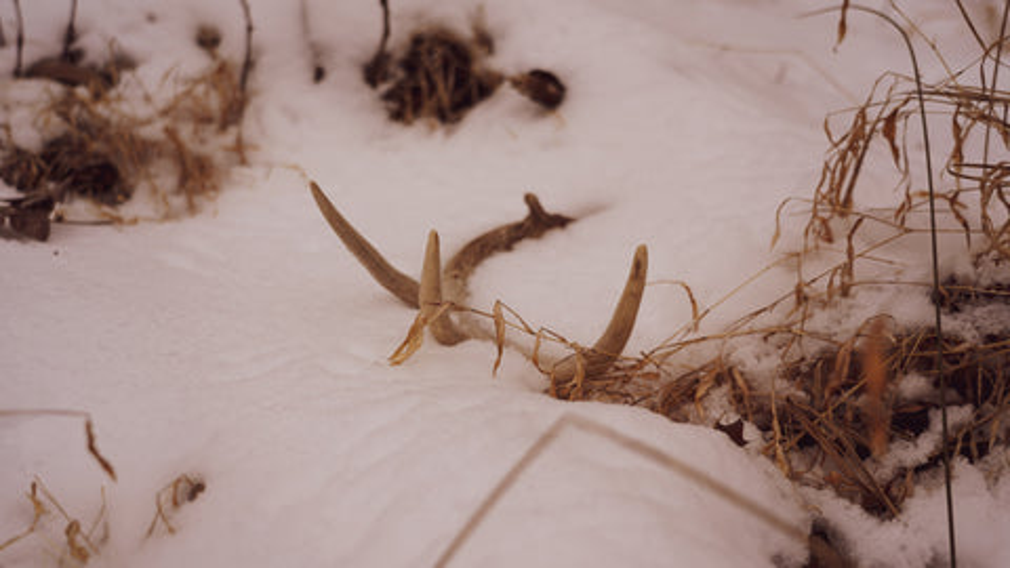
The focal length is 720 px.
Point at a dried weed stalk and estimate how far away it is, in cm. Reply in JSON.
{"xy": [175, 499], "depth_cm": 54.1}
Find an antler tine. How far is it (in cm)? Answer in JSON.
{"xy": [613, 329], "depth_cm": 61.6}
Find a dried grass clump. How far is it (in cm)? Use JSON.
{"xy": [438, 78], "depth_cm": 105.9}
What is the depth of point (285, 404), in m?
0.594
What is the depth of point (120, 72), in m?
1.065
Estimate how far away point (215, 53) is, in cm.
109.8
